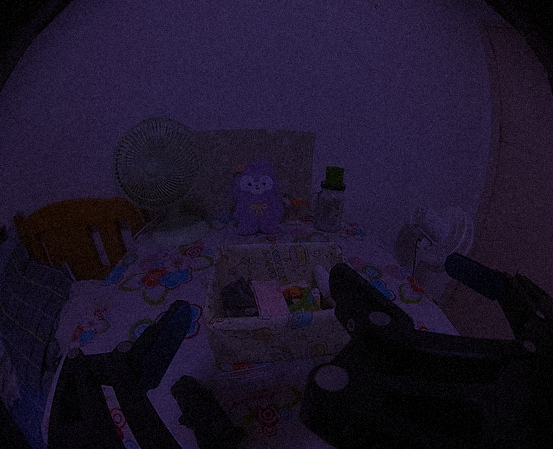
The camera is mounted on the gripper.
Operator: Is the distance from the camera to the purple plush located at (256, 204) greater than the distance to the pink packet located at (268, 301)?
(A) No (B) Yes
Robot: B
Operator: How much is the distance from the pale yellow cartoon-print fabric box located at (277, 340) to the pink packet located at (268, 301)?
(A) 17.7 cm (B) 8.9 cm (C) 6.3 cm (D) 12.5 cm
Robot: C
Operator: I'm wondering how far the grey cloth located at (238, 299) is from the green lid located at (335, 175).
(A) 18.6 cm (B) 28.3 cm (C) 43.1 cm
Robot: C
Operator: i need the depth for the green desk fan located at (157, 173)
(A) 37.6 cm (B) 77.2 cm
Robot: A
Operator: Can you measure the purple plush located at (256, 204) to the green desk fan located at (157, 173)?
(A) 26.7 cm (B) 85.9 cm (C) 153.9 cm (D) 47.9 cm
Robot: A
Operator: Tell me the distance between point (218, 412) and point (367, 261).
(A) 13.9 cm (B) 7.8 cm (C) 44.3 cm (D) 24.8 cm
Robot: C
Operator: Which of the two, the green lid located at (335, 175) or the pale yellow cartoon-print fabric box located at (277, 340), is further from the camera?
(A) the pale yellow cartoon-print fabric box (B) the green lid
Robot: B
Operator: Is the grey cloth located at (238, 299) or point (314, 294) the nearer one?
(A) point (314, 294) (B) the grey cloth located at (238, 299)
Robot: B
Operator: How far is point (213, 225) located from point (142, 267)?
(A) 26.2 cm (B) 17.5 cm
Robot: A
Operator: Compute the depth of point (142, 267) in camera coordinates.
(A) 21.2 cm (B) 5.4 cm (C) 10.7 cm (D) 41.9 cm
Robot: D
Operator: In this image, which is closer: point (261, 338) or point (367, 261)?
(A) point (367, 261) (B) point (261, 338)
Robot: B
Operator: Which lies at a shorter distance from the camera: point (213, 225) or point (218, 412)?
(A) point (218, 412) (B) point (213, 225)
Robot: A
